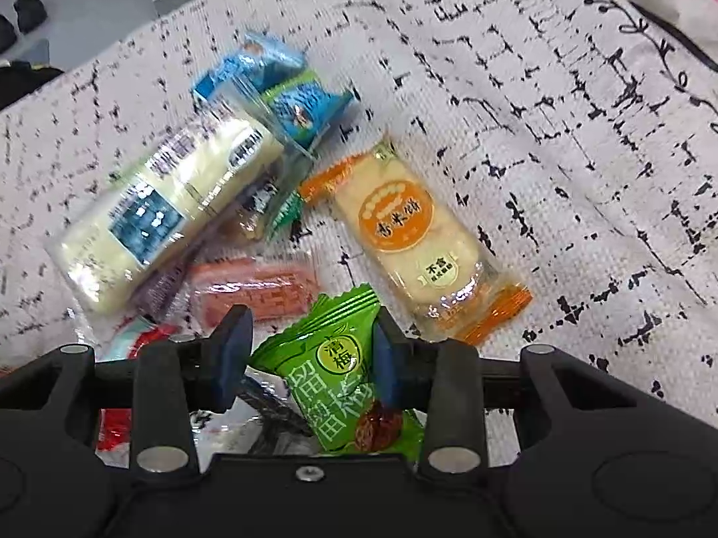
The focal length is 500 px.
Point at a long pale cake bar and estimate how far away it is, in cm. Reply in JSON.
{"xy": [164, 212], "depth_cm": 21.1}
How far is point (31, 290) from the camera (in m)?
0.27
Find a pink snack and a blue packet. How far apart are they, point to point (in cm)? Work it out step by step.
Pink snack: pixel (257, 288), depth ≈ 20.2 cm
Blue packet: pixel (282, 92), depth ≈ 26.1 cm
Gap across the image ≈ 9.4 cm
Depth gap = 26.1 - 20.2 = 5.9 cm
Total distance = √(gap across the image² + depth gap²) = √(9.4² + 5.9²) = 11.1 cm
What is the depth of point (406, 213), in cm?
19.7
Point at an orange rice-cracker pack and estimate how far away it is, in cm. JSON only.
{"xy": [410, 239], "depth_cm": 19.1}
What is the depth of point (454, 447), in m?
0.06
